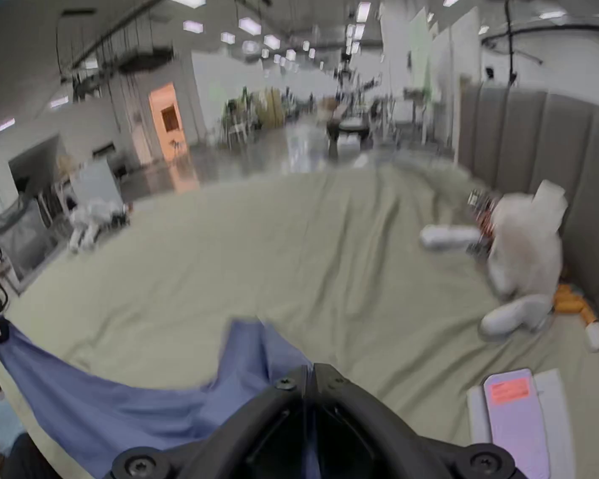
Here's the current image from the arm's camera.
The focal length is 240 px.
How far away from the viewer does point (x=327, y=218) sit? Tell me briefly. Its depth is about 58.4 centimetres.
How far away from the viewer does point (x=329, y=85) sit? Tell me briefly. Its depth is about 585.5 centimetres.
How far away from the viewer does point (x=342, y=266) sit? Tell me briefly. Its depth is about 42.7 centimetres.
